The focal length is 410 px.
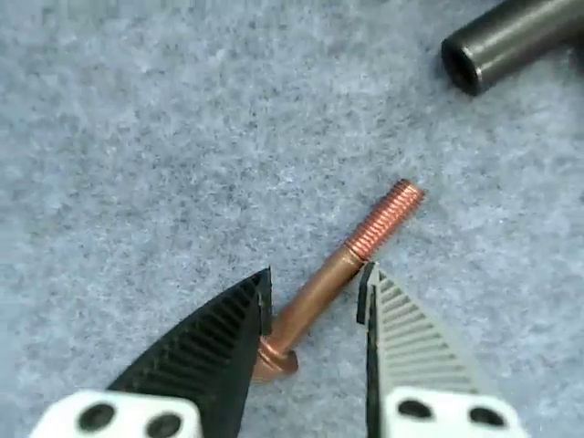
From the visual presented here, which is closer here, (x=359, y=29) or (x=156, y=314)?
(x=359, y=29)

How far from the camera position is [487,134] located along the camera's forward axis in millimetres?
115

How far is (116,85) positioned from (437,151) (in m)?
0.091

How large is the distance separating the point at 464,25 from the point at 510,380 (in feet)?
0.371

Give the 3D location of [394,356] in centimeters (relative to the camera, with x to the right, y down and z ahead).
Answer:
(2.3, 3.0, 8.7)

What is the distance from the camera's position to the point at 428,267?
12.7cm

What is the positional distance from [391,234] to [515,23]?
6.1 centimetres

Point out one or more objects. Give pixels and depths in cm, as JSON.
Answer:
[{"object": "copper bolt", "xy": [351, 251], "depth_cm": 12.2}]

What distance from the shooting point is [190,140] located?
0.117 metres

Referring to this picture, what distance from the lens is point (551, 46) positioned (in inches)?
4.03

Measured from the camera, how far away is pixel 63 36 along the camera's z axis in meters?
0.111

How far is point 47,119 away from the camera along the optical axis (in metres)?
0.116

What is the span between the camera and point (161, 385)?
8.0 centimetres

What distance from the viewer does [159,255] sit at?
0.414 ft

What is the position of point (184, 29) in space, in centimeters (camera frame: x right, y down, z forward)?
(-2.6, -4.8, 10.9)

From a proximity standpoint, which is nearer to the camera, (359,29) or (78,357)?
(359,29)

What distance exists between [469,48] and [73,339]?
5.58 inches
